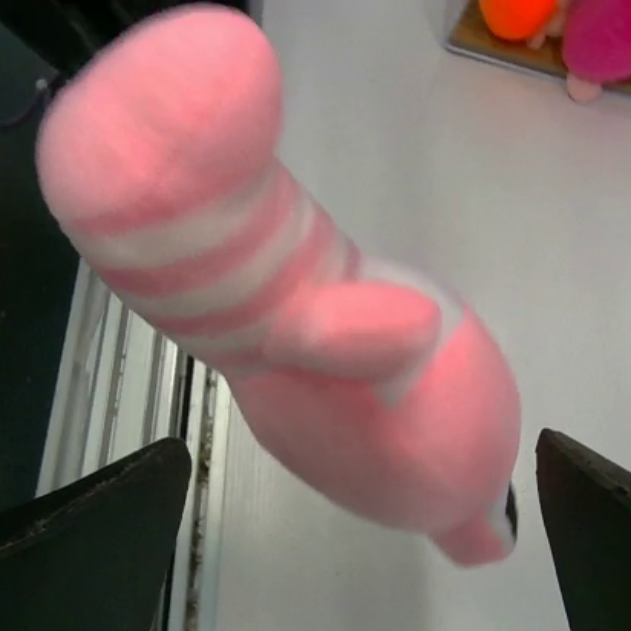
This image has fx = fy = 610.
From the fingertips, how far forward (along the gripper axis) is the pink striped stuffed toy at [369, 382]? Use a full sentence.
Counting only the direction the gripper points, the pink striped stuffed toy at [369, 382] is ahead of the jaw tips by 1.5 cm.
